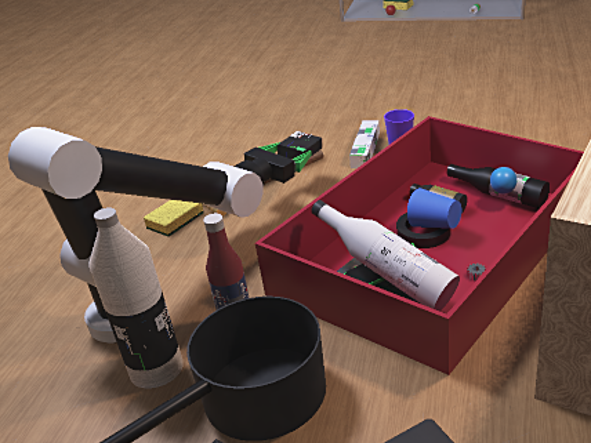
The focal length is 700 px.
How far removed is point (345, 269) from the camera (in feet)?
4.337

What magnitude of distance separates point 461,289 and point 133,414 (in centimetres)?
60.2

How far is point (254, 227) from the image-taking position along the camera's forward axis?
1.539 m

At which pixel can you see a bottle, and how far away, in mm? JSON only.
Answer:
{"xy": [134, 302], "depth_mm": 1078}

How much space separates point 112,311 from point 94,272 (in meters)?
0.071

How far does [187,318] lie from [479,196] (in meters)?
0.683

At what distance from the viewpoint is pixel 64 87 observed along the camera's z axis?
2.392m

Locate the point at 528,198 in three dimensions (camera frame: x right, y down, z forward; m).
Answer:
(0.493, -0.050, 1.432)

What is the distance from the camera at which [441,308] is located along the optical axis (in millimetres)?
1185

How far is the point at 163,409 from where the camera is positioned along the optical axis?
954mm

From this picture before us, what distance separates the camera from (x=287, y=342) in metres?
1.186

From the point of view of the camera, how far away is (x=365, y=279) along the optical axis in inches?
49.55

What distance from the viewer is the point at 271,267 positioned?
1274mm

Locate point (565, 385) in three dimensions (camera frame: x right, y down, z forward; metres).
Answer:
(0.396, 0.242, 0.983)

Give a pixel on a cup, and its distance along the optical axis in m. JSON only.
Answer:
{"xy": [432, 210], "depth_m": 1.359}
